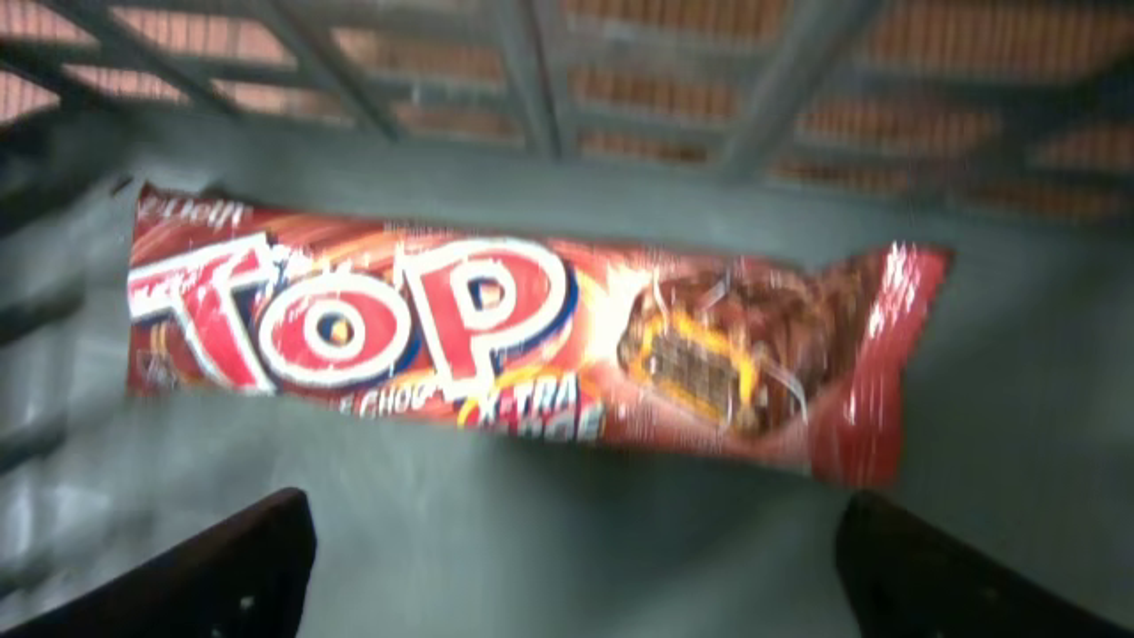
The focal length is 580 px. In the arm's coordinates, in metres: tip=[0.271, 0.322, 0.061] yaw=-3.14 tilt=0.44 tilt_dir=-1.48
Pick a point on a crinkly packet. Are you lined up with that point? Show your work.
Crinkly packet: at (553, 339)
Where the gripper would land: (573, 460)
Gap right in the picture: about -0.004 m
Gap up in the picture: about 0.029 m
Picture right, in the arm's axes = (cos(yaw), sin(yaw)) = (cos(-3.14), sin(-3.14)) = (-1.000, -0.002)
Picture up, in the arm's axes = (-sin(yaw), cos(yaw)) = (0.002, -1.000)
Move = gap right * picture right + gap up * picture up = -0.004 * (-1.000, -0.002) + 0.029 * (0.002, -1.000) = (0.004, -0.029) m
Goal = tip + move = (0.271, 0.322) + (0.004, -0.029) = (0.275, 0.293) m
Distance to move = sqrt(0.004^2 + (-0.029)^2) = 0.029 m
Lined up (within 0.02 m)? 0.029 >= 0.02, so no
